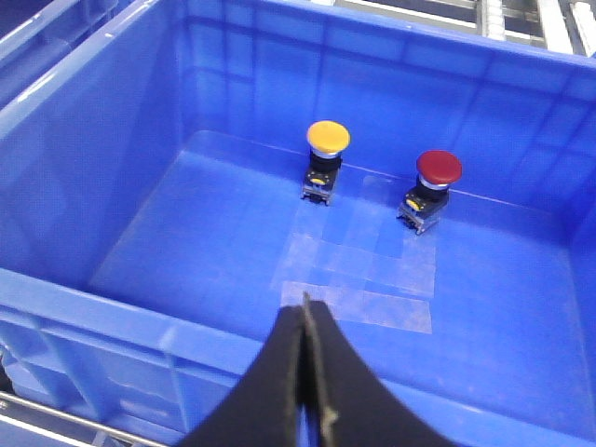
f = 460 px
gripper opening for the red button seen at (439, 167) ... 3.8 cm
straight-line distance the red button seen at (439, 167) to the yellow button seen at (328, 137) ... 9.9 cm
